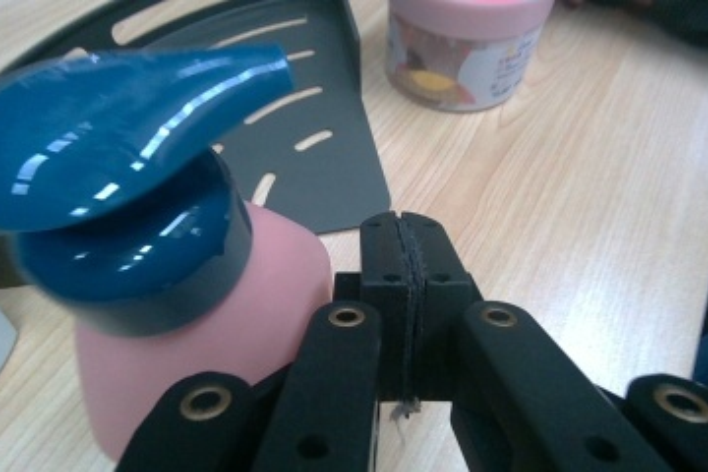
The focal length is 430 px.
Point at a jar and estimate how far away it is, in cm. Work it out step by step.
Position in the image: (463, 50)
Endpoints: (388, 56), (530, 56)
Size in pixels = 530 - 388 = 142 px
Actual size ≈ 8.3 cm
Depth = focal length · actual size / size in pixels = 430 · 8.3 / 142 = 25.1 cm
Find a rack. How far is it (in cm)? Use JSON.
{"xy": [315, 126], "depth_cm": 26.1}
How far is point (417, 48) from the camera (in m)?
0.243
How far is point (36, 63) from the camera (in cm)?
24.6
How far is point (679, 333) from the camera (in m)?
0.192
